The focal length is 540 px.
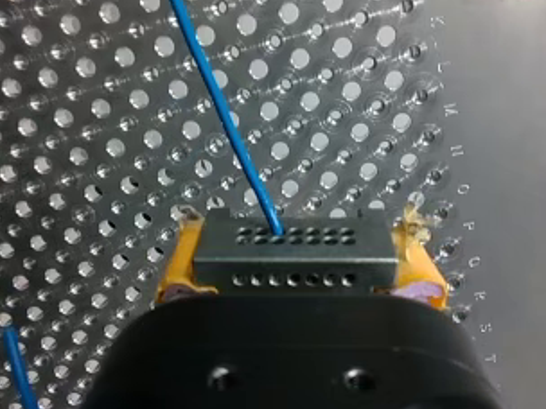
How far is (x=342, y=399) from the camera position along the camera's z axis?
0.227 feet

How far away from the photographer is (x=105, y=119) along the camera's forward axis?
27.0 cm

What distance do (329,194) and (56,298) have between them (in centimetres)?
16.5

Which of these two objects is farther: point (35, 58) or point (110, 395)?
point (35, 58)

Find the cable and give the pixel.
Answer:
(228, 122)

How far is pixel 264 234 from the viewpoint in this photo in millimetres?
121

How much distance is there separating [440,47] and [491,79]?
2.8cm

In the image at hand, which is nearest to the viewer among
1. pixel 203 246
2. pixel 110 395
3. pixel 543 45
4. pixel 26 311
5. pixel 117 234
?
pixel 110 395

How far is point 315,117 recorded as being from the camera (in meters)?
0.259

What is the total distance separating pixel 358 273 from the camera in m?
0.113

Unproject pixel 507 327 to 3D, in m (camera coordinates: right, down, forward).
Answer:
(0.126, 0.066, 0.285)

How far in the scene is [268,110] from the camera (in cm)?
26.0

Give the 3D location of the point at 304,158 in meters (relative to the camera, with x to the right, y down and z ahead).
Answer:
(0.016, -0.023, 0.266)

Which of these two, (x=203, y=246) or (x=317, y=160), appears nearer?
(x=203, y=246)

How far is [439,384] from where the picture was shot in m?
0.071

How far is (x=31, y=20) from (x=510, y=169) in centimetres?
23.9

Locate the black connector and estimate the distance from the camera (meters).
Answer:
(290,257), 0.113 meters

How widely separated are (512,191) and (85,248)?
0.734ft

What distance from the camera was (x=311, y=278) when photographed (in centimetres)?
11.7
